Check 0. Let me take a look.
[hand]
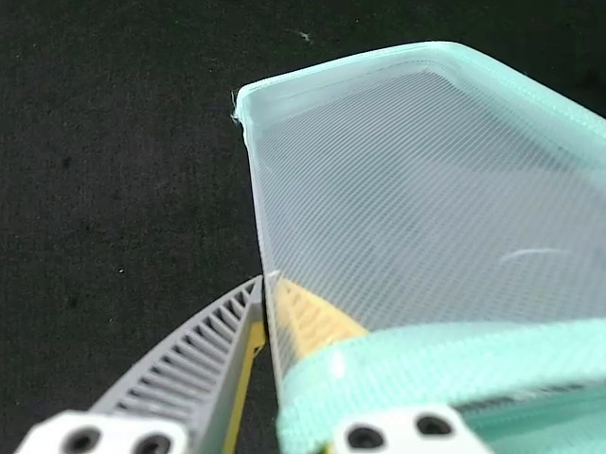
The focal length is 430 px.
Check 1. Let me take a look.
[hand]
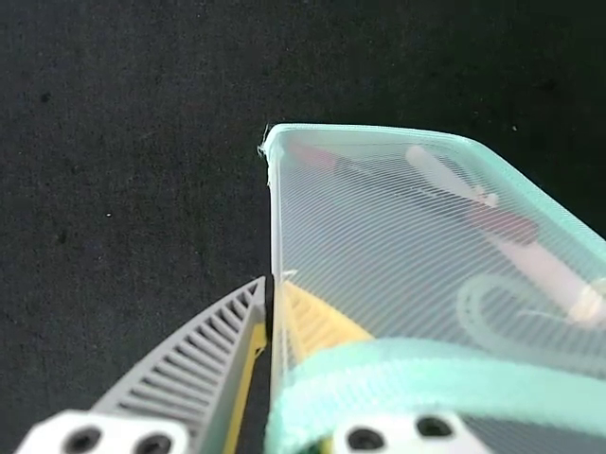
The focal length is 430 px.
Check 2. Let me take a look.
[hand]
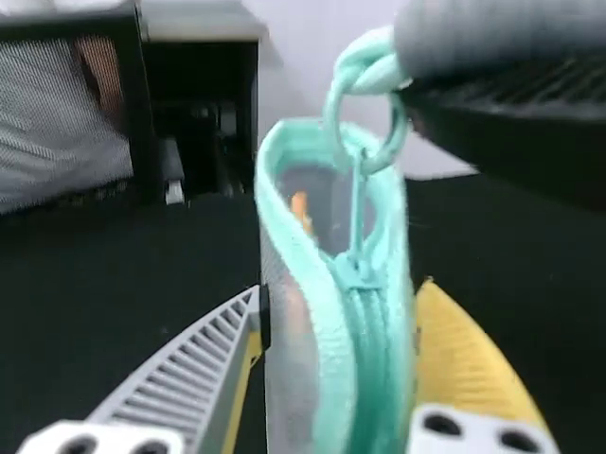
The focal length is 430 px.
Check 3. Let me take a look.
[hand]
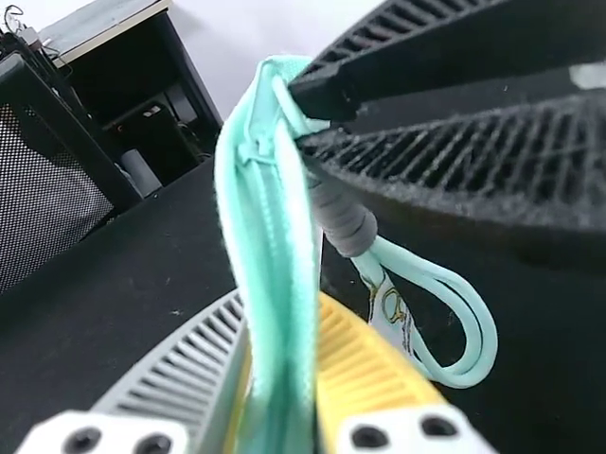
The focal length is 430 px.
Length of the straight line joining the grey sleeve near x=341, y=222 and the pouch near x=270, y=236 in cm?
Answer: 4.2
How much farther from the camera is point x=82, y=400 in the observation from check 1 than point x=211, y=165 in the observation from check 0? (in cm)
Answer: 3.5
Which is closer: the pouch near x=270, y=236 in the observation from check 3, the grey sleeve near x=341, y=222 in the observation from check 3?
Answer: pouch
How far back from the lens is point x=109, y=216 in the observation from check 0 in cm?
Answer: 23.1
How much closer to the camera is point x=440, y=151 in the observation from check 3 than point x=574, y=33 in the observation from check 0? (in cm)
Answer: 13.9
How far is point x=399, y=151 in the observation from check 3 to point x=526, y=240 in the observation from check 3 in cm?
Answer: 2.9
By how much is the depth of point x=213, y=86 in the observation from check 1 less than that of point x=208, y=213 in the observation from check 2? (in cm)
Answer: 24.3
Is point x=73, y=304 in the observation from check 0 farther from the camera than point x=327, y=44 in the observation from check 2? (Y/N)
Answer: N
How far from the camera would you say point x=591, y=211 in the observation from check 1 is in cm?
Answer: 23.2
